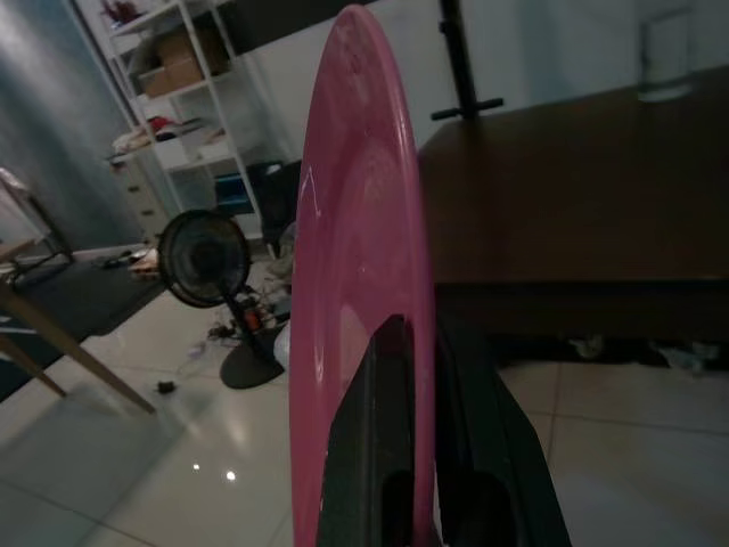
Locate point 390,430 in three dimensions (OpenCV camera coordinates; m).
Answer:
(0.004, 0.024, 0.069)

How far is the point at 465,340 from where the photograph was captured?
3.34 inches

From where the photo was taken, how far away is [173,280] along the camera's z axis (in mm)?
1524

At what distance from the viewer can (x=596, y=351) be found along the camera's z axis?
105.9 cm

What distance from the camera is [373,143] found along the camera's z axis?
0.463 ft

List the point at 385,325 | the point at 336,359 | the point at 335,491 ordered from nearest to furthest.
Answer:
the point at 335,491, the point at 385,325, the point at 336,359

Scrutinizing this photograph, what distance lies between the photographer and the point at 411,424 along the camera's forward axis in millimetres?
71

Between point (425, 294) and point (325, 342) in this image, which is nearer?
point (425, 294)

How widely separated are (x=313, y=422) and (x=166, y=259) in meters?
1.449

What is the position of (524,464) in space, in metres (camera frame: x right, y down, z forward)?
(0.023, 0.028, 0.066)

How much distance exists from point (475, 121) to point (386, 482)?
0.972m

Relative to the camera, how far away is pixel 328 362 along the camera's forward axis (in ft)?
0.652

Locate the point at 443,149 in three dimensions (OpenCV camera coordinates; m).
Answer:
(0.153, -0.224, 0.878)

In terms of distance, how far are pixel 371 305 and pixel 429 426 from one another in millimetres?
90

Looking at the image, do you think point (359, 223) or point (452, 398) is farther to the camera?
point (359, 223)

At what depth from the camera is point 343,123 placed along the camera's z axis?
159mm

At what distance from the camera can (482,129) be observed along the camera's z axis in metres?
0.898

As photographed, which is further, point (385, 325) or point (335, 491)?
point (385, 325)

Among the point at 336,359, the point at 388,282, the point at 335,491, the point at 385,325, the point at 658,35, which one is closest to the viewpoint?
the point at 335,491

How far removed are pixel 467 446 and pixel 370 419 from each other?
0.049 ft

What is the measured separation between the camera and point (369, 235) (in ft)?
0.510

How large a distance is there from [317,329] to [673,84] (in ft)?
2.621

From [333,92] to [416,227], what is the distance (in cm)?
10.2
